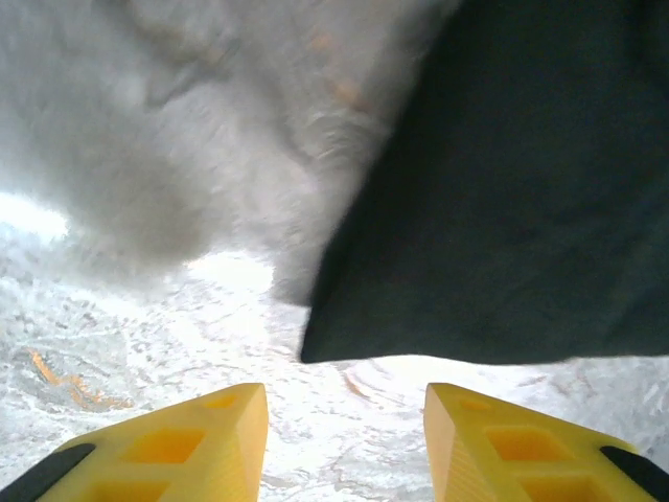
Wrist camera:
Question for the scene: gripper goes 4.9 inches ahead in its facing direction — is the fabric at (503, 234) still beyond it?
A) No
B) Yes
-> A
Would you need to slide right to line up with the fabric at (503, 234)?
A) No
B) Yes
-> B
